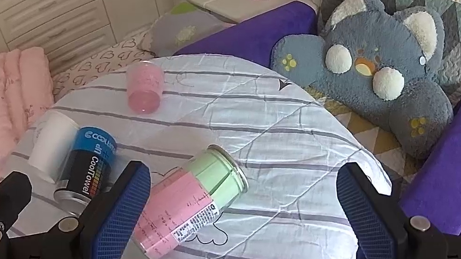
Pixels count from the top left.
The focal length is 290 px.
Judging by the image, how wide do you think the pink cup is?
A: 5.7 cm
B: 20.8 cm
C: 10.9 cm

A

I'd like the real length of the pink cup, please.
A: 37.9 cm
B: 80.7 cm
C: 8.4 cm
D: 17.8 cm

C

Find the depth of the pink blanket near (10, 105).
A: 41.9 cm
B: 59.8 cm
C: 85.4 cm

C

